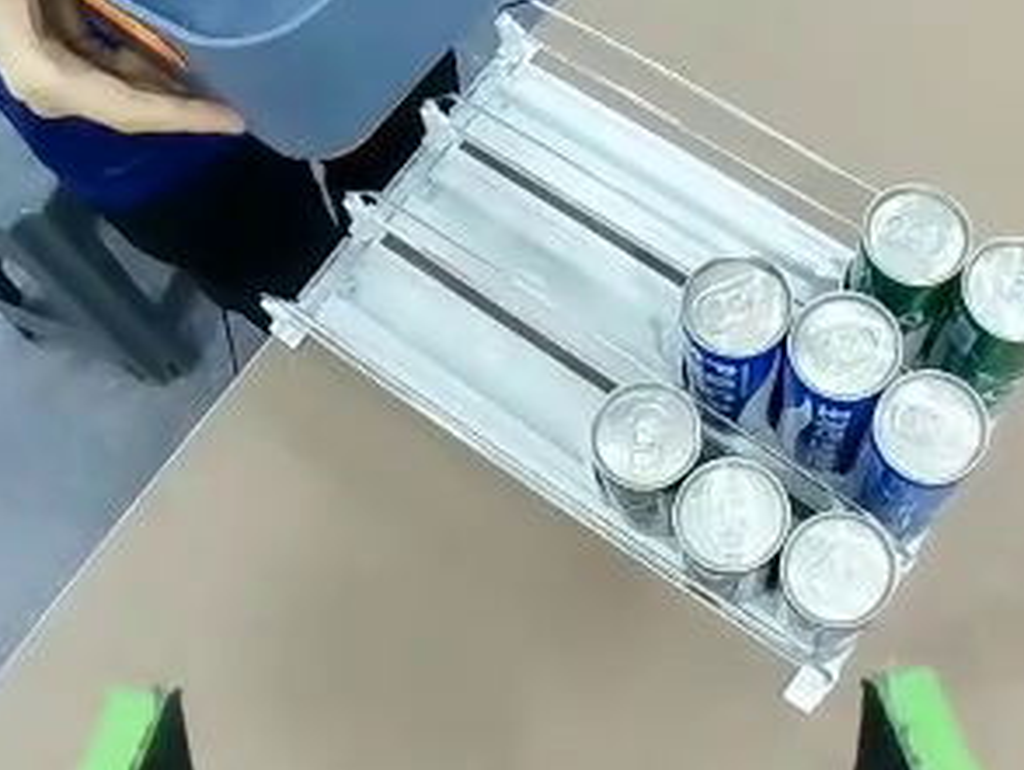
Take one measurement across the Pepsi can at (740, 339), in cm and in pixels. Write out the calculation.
Actual span ≈ 4.6 cm
Endpoints: (684, 339), (785, 339)
Span in the image = 785 - 684 = 101 px
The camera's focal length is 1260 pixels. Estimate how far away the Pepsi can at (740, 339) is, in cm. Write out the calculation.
Distance = focal length * actual span / span in the image = 1260 * 4.6 / 101 = 57.4 cm
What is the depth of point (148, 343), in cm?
163.7
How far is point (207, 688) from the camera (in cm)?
67.4
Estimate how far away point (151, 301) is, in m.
1.629
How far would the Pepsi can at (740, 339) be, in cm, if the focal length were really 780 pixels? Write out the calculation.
Distance = focal length * actual span / span in the image = 780 * 4.6 / 101 = 35.5 cm
